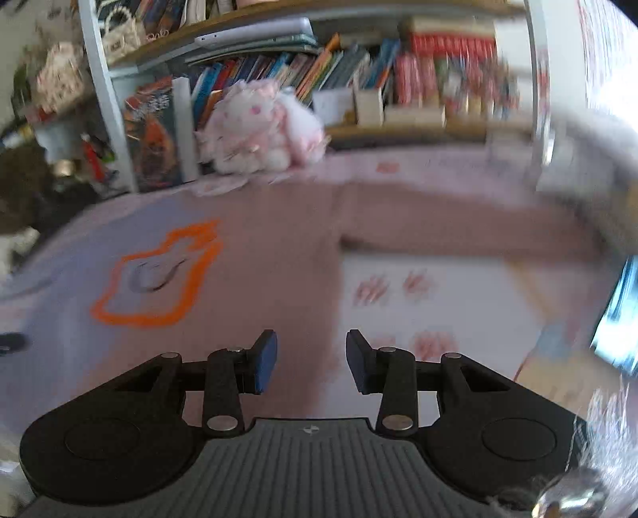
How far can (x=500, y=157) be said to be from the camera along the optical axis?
1.388 ft

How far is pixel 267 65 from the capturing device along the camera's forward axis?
1.691 ft

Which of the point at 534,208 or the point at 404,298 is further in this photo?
the point at 534,208

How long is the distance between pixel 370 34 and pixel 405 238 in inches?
21.41

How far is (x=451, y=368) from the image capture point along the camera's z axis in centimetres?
7.7

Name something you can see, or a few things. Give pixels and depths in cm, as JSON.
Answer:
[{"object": "pink sleeve", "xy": [459, 223], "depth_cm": 28.6}]

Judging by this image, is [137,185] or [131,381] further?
[137,185]

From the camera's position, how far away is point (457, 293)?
21.1cm

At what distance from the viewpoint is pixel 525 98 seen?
0.444m

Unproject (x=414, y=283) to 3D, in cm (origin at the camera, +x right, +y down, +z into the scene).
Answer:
(8.5, 1.5, 22.8)

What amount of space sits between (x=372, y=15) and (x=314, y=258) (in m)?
0.631

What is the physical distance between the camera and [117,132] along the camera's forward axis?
1.752ft

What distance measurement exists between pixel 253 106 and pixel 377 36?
35.9 centimetres

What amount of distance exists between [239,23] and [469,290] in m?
0.608

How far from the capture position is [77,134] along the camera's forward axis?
76.2 cm

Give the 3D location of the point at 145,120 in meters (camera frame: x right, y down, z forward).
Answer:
(-0.347, -0.307, 0.510)

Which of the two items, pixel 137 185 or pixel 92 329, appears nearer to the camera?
pixel 92 329

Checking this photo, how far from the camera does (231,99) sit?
452 mm
